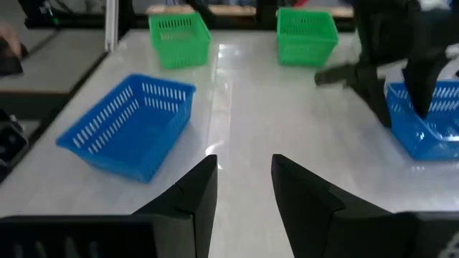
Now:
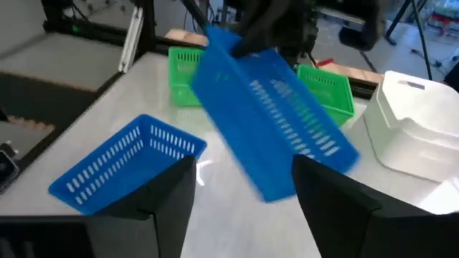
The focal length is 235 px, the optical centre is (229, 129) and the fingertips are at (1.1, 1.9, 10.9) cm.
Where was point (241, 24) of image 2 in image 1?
out of view
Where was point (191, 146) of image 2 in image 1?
[182, 94]
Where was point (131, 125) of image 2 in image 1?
[122, 83]
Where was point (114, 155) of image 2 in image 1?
[112, 113]
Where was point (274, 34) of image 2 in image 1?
out of view
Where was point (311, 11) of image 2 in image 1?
out of view
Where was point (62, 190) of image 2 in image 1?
[70, 142]
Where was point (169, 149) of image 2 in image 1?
[163, 103]
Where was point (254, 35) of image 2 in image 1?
out of view
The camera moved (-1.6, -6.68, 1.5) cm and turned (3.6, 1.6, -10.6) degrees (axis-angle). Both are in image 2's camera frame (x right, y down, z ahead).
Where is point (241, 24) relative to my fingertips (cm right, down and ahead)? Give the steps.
In image 1: out of view, so can't triangulate
Depth by eye ≈ 21.2 cm
Right of the camera = (x - centre x) × depth / focal length = (241 - 229) × 21.2 / 235 = 1.1 cm
Down from the camera = (y - centre y) × depth / focal length = (24 - 129) × 21.2 / 235 = -9.5 cm
From the fingertips = (right, down, depth) - fingertips = (1.1, -9.5, 21.2) - (1.1, 1.9, 10.9) = (0.0, -11.4, 10.3) cm
Would closing now pinch that exact spot? no
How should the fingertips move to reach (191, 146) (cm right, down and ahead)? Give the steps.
In image 1: (182, 94)
Lens distortion: small
Corrected for the turn = (182, 94) rotated by (-3.6, -1.6, 10.6) degrees = (181, 100)
Parallax in y = 100 - 146 = -46 px
Pixels from centre = 100 - 129 = -29 px
Depth = (focal length × move down - pixels from centre × move ahead) / parallax = (235 × (-6.68) - (-29) × 1.5) / (-46) = (-1569.8 - (-43.5)) / (-46) = -1526.3 / (-46) = 33.2 cm
Right of the camera = (x - centre x) × depth / focal length = (191 - 229) × 33.2 / 235 = -5.4 cm
Down from the camera = (y - centre y) × depth / focal length = (146 - 129) × 33.2 / 235 = 2.4 cm
From the fingertips = (right, down, depth) - fingertips = (-5.4, 2.4, 33.2) - (1.1, 1.9, 10.9) = (-6.5, 0.5, 22.3) cm
Would closing now pinch that exact spot? no
